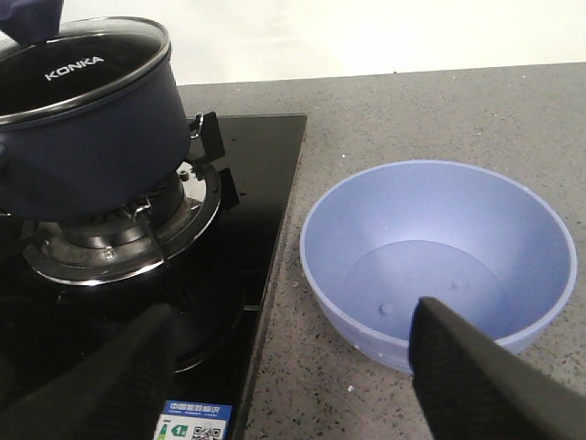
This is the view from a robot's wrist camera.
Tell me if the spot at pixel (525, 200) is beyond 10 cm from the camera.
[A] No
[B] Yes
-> B
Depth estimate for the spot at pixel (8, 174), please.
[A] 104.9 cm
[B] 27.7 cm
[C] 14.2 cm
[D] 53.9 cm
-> B
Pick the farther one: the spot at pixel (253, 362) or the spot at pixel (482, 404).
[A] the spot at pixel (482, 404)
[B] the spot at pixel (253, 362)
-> B
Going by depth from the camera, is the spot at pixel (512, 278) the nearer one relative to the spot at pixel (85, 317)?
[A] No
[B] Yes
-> B
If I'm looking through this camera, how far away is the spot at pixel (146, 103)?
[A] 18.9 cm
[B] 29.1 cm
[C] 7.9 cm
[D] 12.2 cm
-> B
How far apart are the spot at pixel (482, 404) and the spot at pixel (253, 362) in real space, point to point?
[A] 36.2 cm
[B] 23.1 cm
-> B
